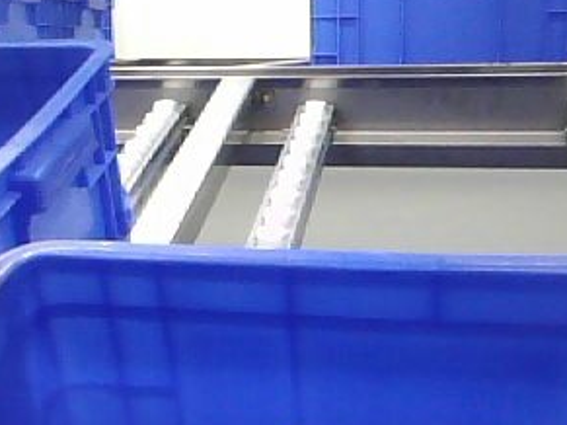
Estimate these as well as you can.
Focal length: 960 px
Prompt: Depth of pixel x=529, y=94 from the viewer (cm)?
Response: The camera is 110.9 cm from pixel x=529, y=94.

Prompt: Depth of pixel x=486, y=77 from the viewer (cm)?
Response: The camera is 111.0 cm from pixel x=486, y=77.

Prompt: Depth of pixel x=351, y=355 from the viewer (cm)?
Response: The camera is 47.0 cm from pixel x=351, y=355.

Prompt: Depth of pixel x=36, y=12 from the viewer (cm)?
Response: The camera is 175.2 cm from pixel x=36, y=12.

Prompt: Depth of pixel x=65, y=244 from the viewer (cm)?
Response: The camera is 47.7 cm from pixel x=65, y=244.

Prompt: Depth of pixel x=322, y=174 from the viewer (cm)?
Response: The camera is 110.2 cm from pixel x=322, y=174.

